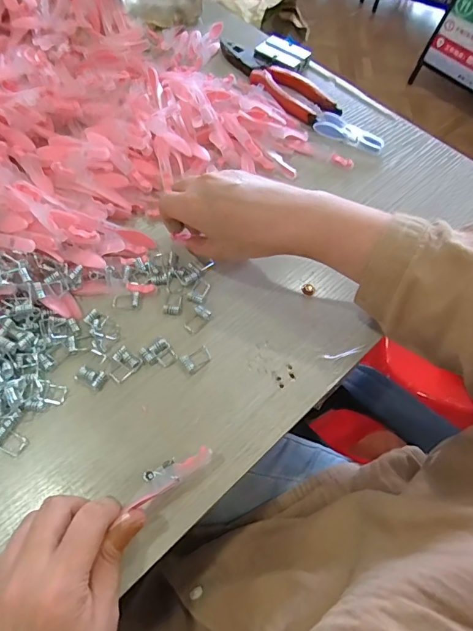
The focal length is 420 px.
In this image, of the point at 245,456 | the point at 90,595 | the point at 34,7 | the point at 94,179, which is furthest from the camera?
the point at 34,7

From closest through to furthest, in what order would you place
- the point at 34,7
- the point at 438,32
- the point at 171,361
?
the point at 171,361, the point at 34,7, the point at 438,32

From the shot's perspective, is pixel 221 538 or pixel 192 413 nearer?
pixel 192 413

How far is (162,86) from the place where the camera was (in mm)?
463

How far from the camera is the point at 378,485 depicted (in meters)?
0.36

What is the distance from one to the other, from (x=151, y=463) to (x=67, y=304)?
0.15 m

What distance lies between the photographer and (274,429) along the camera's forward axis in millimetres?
309

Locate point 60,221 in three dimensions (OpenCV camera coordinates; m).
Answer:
(-0.151, -0.081, 0.358)

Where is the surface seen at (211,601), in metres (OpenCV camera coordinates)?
(-0.019, 0.209, 0.305)

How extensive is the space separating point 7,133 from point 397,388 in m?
0.48

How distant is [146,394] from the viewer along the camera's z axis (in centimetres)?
31.8

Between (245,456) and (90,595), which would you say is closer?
(90,595)

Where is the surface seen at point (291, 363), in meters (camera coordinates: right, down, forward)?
(0.044, 0.039, 0.335)

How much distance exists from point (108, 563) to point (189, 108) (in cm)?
42.6

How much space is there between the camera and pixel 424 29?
2233 mm

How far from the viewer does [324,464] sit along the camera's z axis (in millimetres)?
410

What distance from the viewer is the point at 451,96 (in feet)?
5.49

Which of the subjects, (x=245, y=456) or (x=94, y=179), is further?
(x=94, y=179)

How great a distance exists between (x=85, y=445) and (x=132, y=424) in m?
0.04

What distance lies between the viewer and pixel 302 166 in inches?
17.78

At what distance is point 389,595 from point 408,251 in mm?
199

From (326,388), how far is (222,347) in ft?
0.29

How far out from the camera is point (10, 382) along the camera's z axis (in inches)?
12.18
